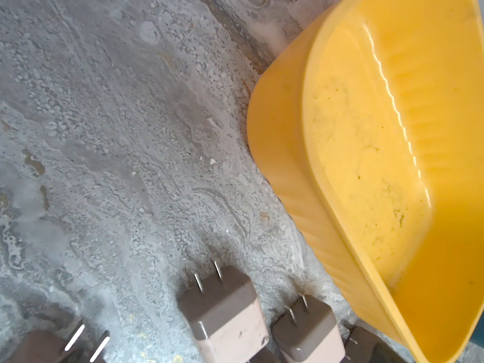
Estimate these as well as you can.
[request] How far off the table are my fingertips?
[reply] 0.07 meters
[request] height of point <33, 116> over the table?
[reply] 0.00 meters
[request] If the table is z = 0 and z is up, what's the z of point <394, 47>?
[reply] 0.02 meters
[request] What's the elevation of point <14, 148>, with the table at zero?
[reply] 0.00 meters
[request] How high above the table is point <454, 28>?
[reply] 0.06 meters
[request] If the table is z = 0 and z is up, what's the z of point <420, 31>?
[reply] 0.04 meters
